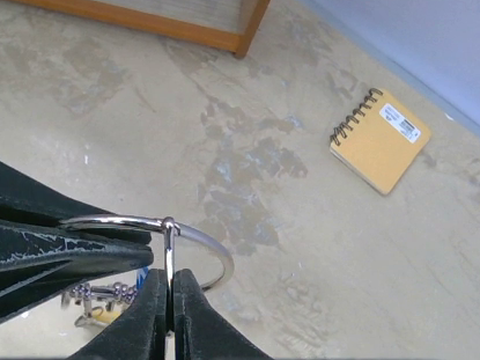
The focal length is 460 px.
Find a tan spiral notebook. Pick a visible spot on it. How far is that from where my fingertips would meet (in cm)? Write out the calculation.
Where the fingertips would meet: pixel (170, 277), depth: about 15.0 cm
Tan spiral notebook: pixel (381, 138), depth: about 49.1 cm
Ahead = object depth - fingertip depth = 49.1 - 15.0 = 34.1 cm
Right of the fingertips: about 22.6 cm
Down from the fingertips: about -11.5 cm
Total distance = sqrt(ahead^2 + right^2 + down^2) = sqrt(34.1^2 + 22.6^2 + (-11.5)^2) = 42.5 cm
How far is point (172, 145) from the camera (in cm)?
46.4
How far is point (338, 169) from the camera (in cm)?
48.4
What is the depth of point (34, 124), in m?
0.45
